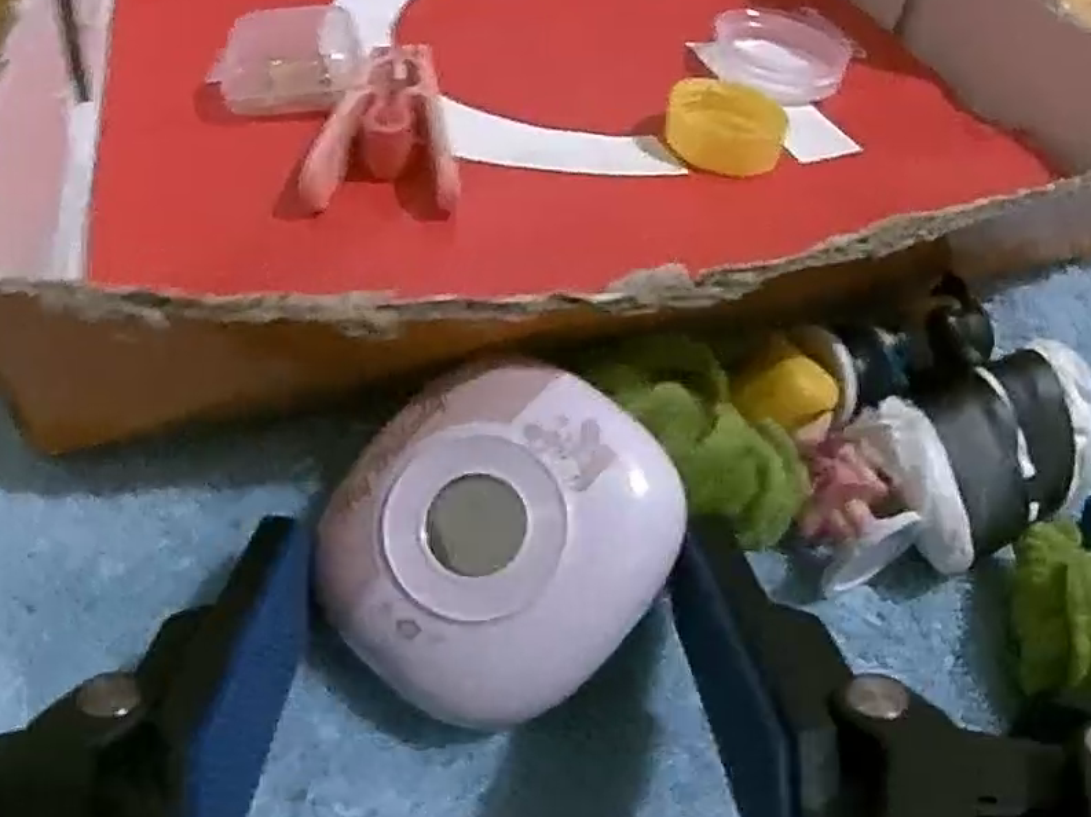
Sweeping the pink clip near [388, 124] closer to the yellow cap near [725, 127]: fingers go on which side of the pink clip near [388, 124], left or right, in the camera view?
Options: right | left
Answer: left
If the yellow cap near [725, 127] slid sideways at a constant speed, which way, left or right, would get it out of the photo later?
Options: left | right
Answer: left
